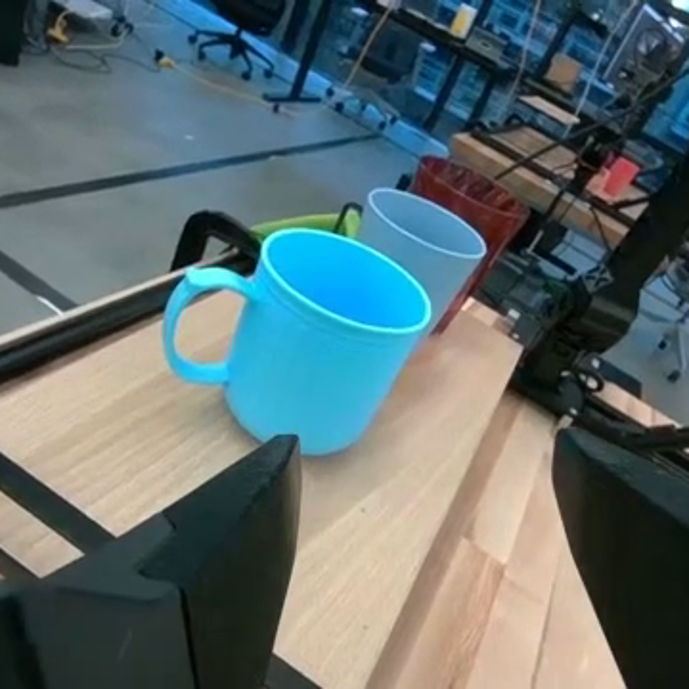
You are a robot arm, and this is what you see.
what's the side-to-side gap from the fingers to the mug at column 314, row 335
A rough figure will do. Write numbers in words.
Left: three centimetres

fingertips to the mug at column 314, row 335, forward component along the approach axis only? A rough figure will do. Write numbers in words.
Sixteen centimetres

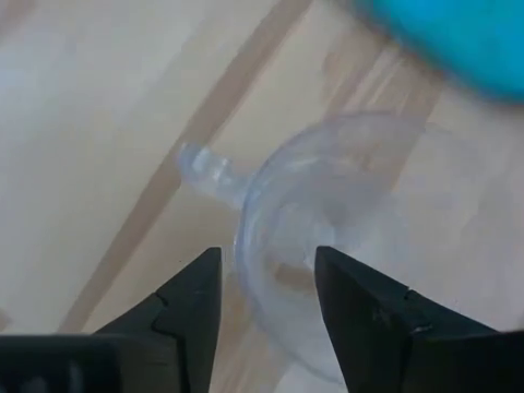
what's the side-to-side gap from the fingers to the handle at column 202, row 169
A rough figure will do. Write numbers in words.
Left: three centimetres

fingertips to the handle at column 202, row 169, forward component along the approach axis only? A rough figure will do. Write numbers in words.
Eight centimetres

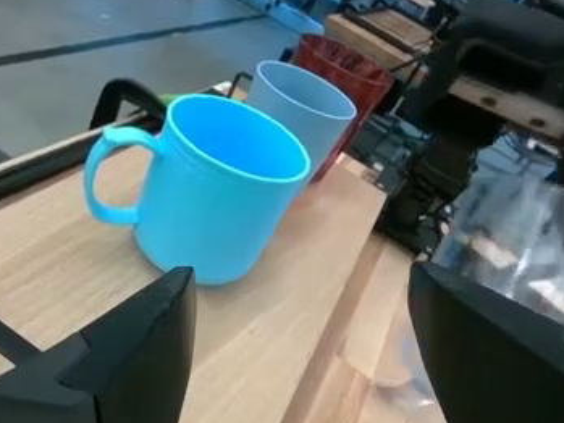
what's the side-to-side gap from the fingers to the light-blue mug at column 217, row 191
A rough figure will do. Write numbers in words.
Left: three centimetres

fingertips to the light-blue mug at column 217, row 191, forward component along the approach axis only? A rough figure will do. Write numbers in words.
Sixteen centimetres

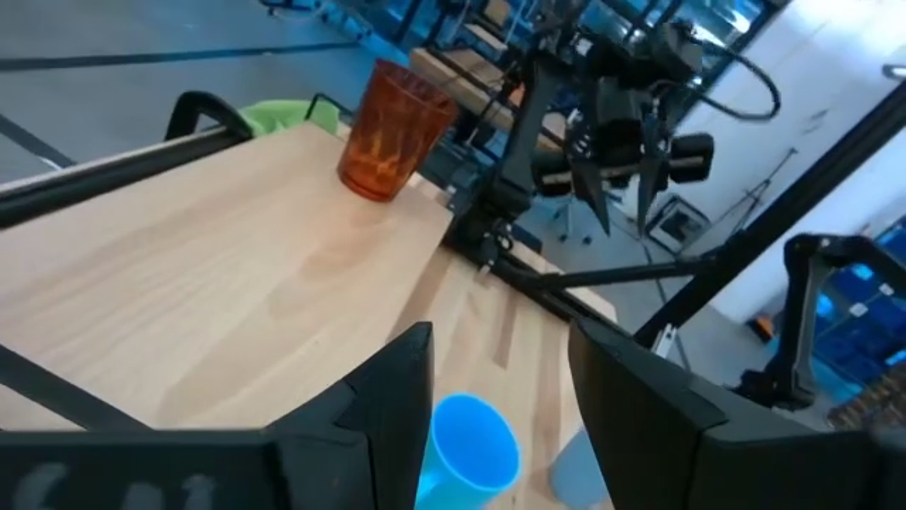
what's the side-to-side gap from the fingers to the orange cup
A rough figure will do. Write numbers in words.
Left: seven centimetres

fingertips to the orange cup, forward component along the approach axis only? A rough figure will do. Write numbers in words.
Thirty-three centimetres

